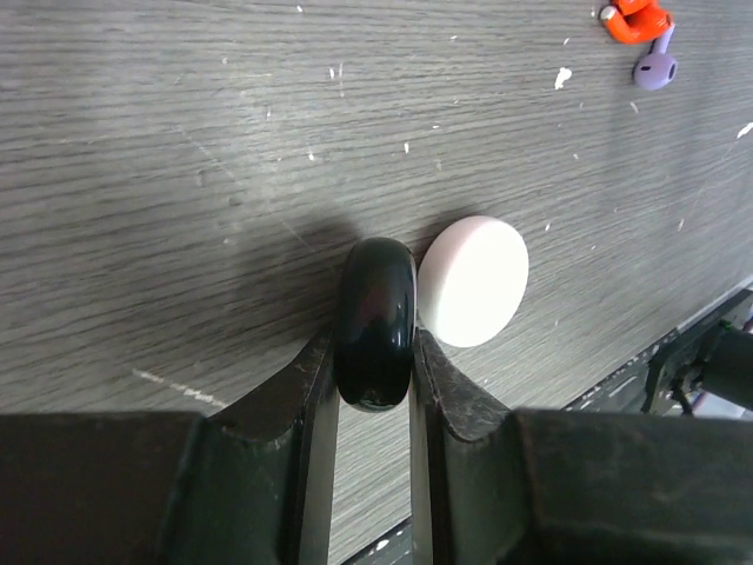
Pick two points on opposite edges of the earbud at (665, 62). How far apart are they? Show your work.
Real size ≈ 1.4 cm
Endpoints: (651, 51), (676, 71)
Size in pixels = √((676 - 651)² + (71 - 51)²) = 32 px
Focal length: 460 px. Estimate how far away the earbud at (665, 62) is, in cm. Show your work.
Depth = focal length · real size / size in pixels = 460 · 1.4 / 32 = 20.1 cm
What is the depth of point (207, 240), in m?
0.118
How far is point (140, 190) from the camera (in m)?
0.104
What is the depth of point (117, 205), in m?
0.103
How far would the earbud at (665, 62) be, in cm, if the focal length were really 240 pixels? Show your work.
Depth = focal length · real size / size in pixels = 240 · 1.4 / 32 = 10.5 cm
